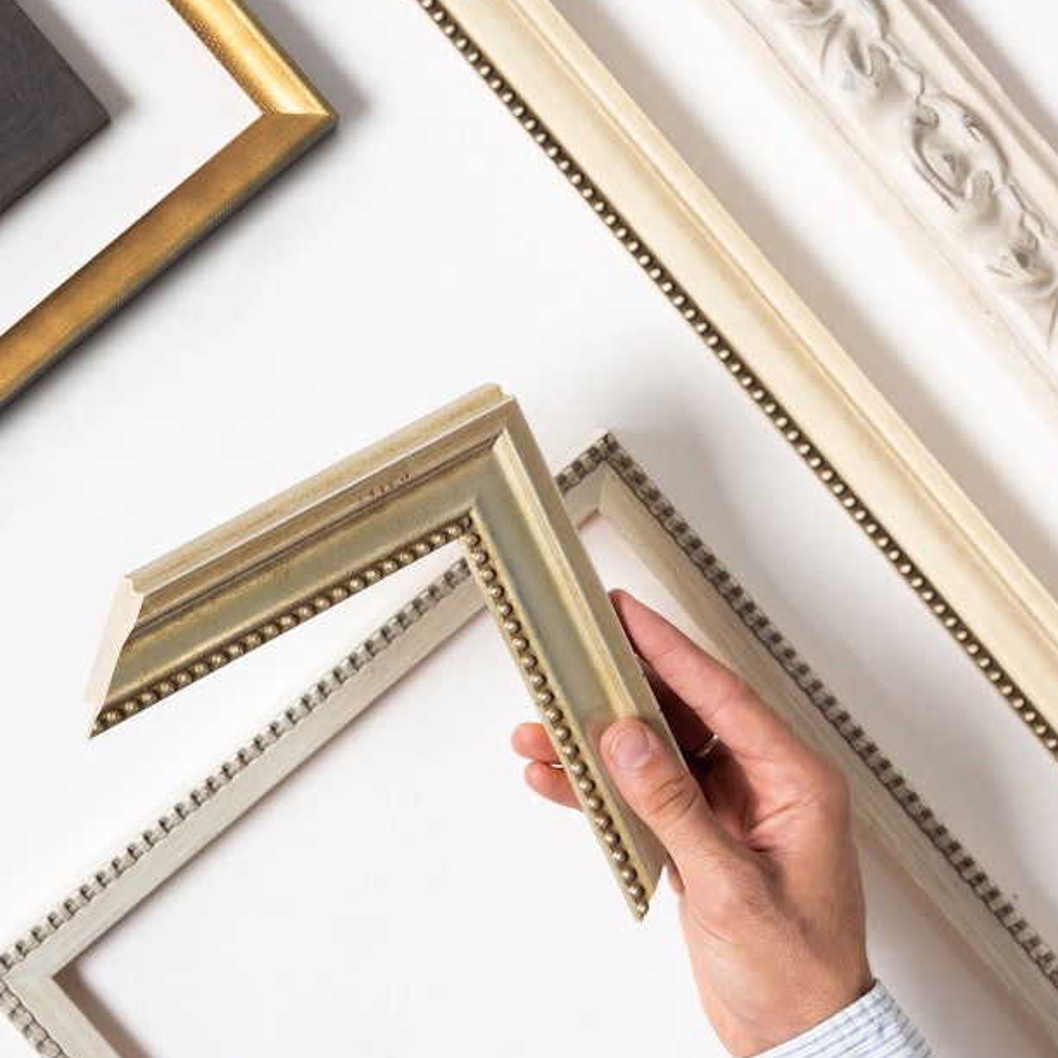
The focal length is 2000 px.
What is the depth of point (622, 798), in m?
0.702
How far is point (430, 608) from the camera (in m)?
0.790
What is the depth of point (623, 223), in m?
0.766
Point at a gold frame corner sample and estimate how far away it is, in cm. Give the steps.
Pixel: (380, 537)
Edges: (142, 568), (623, 636)
Apparent span = sqrt((623 - 142)**2 + (636 - 568)**2) = 486 px
True span ~ 16.5 cm
Distance = focal length * true span / apparent span = 2000 * 16.5 / 486 = 67.9 cm
